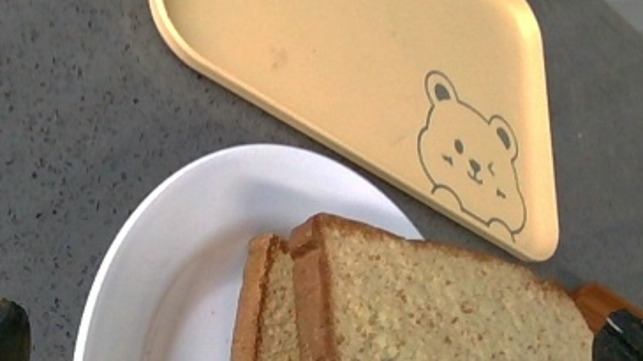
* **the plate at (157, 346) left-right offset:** Left by 0.039 metres.
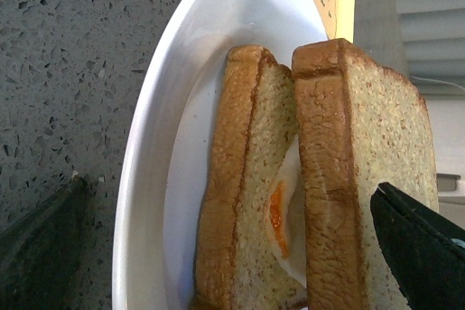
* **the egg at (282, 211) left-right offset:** Right by 0.030 metres.
